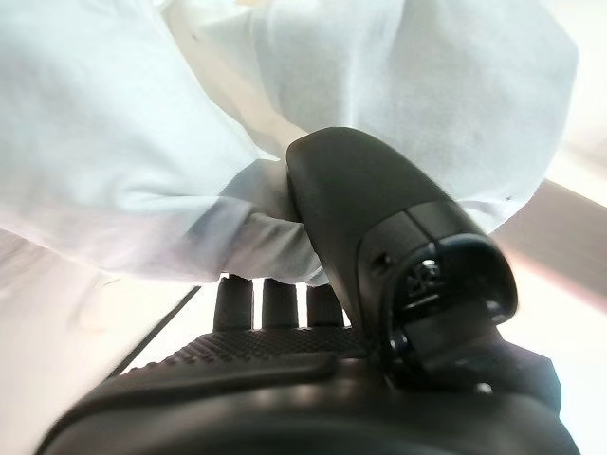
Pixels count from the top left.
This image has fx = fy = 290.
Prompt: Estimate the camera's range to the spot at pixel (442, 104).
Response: 11.3 cm.

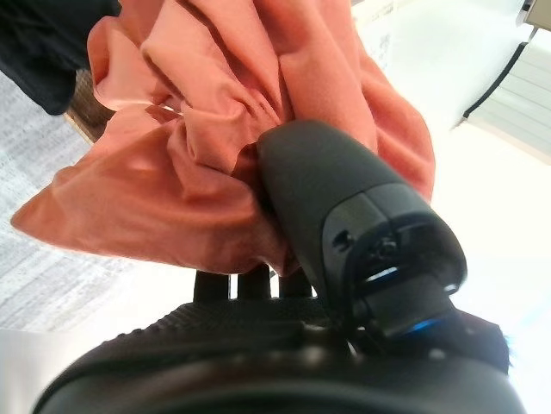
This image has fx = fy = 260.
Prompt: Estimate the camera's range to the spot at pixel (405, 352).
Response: 4.8 cm.

